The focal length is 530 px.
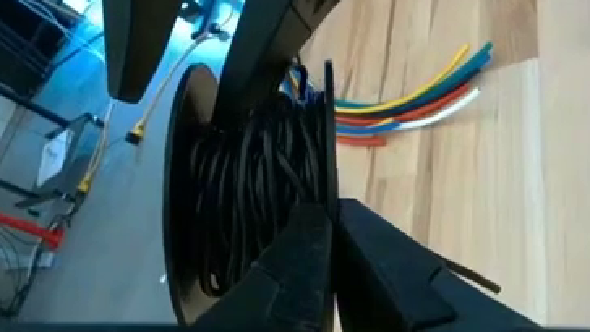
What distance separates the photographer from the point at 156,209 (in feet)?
7.557

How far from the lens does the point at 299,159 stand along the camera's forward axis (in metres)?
0.121

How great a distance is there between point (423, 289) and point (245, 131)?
0.070m

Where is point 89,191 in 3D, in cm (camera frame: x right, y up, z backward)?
(-115.7, -14.4, -292.1)

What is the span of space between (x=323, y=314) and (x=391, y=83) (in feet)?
1.301

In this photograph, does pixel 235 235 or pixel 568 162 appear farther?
pixel 568 162

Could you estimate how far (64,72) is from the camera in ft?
13.349

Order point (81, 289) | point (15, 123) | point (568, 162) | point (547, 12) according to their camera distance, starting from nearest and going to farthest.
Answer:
point (568, 162)
point (547, 12)
point (81, 289)
point (15, 123)

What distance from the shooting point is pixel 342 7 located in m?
0.544

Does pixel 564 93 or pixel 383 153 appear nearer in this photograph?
pixel 564 93

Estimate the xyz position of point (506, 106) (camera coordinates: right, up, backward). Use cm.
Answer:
(14.2, 4.1, -35.6)

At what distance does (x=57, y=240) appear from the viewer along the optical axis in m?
2.893

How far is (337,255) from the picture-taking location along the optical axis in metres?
0.090

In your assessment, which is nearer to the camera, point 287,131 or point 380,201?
point 287,131

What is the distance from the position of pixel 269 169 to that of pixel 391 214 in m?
0.275

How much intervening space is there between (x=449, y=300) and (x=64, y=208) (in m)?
3.240

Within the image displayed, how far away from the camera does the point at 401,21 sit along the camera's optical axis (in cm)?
47.0

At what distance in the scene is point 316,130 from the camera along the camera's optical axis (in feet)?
0.399

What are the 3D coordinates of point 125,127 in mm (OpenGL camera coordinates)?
(-976, 225, -2975)

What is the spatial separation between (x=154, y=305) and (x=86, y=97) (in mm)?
2132

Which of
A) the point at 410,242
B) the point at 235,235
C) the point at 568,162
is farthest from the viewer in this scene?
the point at 568,162

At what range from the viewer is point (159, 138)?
102.82 inches

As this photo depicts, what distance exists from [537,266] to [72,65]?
13.947 ft
